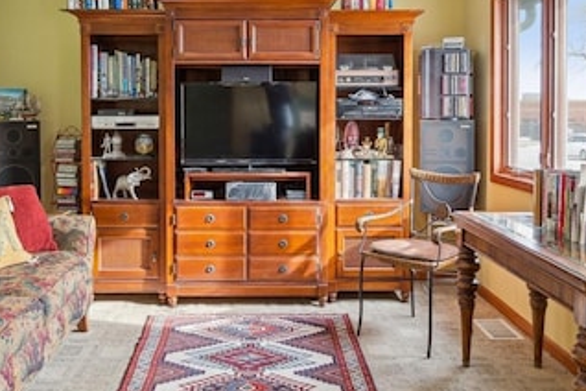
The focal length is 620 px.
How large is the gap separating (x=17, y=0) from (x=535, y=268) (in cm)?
400

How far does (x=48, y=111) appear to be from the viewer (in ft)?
15.1

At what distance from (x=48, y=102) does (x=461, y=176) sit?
3.03 metres

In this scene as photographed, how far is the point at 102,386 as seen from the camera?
3.03m

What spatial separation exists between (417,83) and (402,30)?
51cm

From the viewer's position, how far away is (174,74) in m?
4.08

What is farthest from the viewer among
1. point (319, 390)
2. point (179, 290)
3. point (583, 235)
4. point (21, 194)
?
point (179, 290)

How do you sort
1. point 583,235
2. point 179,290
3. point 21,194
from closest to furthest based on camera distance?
point 583,235 < point 21,194 < point 179,290

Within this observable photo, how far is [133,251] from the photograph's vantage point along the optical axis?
14.0 feet

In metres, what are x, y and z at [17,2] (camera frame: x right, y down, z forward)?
(-2.09, -1.46, 4.45)

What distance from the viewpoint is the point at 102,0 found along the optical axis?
402cm

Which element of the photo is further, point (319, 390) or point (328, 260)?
point (328, 260)

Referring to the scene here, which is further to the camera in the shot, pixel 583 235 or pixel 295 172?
pixel 295 172

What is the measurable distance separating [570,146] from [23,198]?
313 cm

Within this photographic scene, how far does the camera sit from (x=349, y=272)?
4.42m

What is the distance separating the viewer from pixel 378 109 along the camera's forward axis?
441 centimetres

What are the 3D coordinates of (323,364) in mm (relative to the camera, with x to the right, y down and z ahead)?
(145, 849, 3342)

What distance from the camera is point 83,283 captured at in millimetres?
3490

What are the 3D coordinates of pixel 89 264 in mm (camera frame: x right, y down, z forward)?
(-1208, 403, 3673)

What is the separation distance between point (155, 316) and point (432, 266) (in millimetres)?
1744

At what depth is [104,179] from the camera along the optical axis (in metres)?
4.29

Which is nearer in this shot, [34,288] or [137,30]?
[34,288]

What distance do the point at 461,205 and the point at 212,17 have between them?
6.95ft
